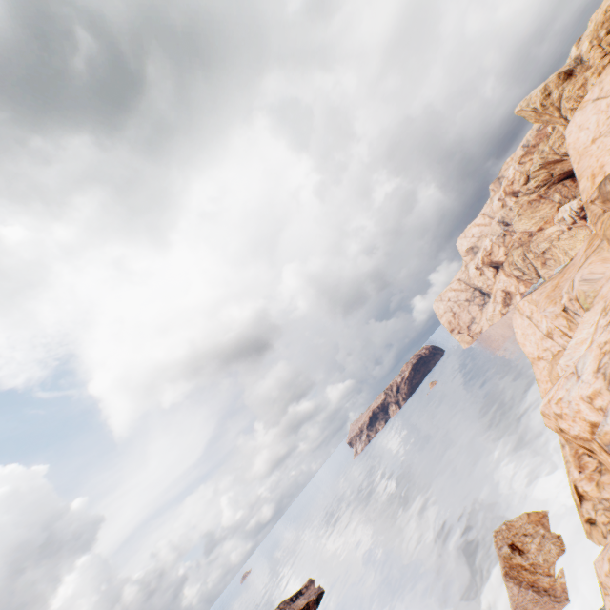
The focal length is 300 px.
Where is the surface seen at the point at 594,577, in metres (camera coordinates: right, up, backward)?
(27.53, -25.90, -29.03)

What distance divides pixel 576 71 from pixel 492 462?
100197 mm

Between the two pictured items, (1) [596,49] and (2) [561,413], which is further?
(1) [596,49]

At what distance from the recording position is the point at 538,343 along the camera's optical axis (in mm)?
35531

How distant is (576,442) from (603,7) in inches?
4579

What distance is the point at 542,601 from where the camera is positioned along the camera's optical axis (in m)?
30.8

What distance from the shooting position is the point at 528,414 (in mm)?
60125

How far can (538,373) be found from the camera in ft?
123

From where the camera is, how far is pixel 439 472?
76438mm

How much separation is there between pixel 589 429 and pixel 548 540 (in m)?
35.1

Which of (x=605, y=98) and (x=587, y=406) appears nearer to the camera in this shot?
(x=587, y=406)

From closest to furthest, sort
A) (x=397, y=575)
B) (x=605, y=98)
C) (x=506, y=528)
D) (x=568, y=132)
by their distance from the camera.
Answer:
(x=605, y=98) → (x=568, y=132) → (x=506, y=528) → (x=397, y=575)

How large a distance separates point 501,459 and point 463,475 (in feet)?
37.4

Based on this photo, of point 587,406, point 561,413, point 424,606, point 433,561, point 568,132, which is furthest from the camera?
point 433,561

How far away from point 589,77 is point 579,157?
3031 inches

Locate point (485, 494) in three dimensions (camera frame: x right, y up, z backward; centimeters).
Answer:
(3163, -3313, -5341)

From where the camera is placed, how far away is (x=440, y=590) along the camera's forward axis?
4569 centimetres

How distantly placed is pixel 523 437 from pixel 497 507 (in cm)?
1441

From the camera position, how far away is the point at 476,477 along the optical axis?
59875 millimetres

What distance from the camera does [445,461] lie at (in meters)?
78.1

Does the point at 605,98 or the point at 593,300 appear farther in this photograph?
the point at 605,98

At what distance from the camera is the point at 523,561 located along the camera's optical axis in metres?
35.5

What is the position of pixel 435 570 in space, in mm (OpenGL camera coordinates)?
(21435, -43733, -50250)
